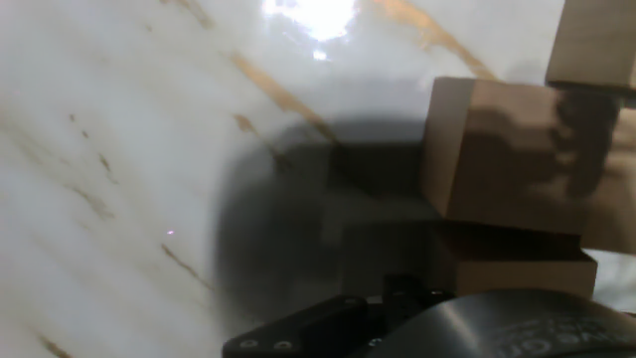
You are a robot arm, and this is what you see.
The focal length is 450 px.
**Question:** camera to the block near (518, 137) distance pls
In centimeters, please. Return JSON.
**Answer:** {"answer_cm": 17.6}

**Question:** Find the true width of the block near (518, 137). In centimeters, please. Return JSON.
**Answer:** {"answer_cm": 7.7}

